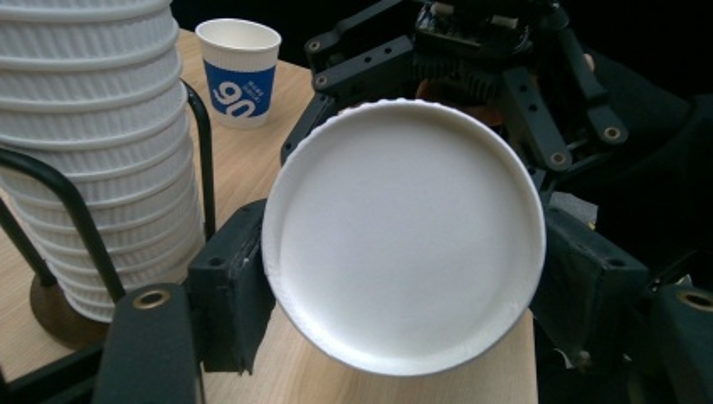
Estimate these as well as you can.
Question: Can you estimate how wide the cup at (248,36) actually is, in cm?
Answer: 6.3 cm

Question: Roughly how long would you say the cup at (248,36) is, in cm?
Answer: 11.3 cm

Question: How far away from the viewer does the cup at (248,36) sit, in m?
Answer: 0.392 m

